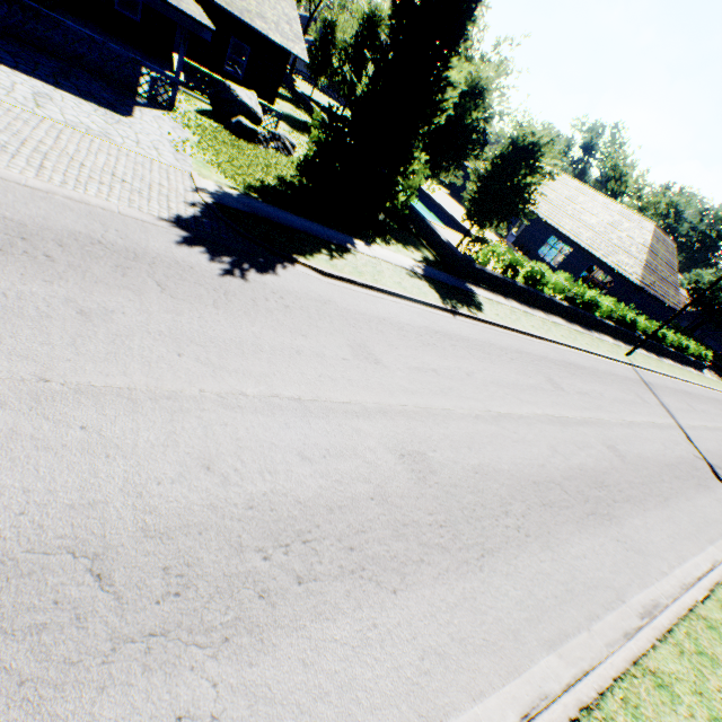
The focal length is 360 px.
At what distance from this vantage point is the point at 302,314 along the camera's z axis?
24.7 ft

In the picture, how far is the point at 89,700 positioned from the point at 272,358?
430 centimetres

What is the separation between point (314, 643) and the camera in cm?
343

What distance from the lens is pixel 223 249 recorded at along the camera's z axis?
7.83 meters

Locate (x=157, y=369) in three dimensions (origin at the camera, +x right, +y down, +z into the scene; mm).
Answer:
(-2688, 112, 4766)

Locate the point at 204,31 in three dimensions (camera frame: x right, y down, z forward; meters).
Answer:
(-4.99, -10.54, 11.53)

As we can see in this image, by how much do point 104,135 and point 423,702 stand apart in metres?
12.6

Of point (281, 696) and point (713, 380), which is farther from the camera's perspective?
point (713, 380)

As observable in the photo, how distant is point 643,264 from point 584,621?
32326mm

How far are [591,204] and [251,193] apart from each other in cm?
3609

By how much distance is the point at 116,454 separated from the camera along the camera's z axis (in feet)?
12.4

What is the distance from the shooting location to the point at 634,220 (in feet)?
105

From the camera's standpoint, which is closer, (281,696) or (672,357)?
(281,696)

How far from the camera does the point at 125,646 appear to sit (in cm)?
280

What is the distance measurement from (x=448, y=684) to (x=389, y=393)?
14.0ft

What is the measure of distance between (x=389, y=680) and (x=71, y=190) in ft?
29.5

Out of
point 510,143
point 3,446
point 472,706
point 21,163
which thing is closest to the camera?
point 3,446

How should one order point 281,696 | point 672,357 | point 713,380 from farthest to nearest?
point 713,380
point 672,357
point 281,696

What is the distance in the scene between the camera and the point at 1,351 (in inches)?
155

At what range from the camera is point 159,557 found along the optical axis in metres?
3.31

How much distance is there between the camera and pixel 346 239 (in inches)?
479

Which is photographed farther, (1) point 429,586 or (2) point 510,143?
(2) point 510,143

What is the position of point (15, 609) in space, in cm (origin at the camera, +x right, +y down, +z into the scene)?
(-254, 183, 265)
